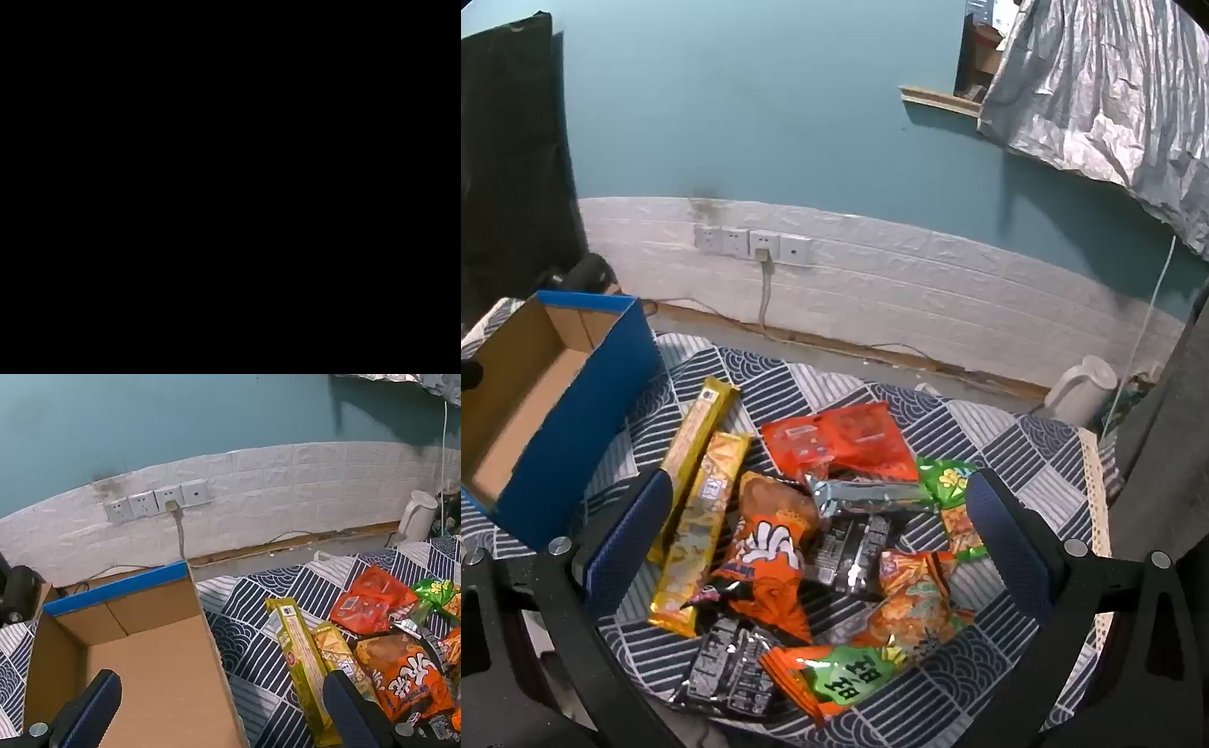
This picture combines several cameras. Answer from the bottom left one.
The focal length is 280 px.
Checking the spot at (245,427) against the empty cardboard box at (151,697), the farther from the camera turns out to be the spot at (245,427).
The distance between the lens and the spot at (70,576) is 963 millimetres.
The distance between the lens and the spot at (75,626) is 370 millimetres.
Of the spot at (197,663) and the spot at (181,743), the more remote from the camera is the spot at (197,663).
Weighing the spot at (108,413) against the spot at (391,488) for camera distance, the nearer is the spot at (108,413).
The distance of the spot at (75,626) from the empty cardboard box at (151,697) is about 165 millimetres.
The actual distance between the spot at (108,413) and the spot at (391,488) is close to 1046 millimetres.
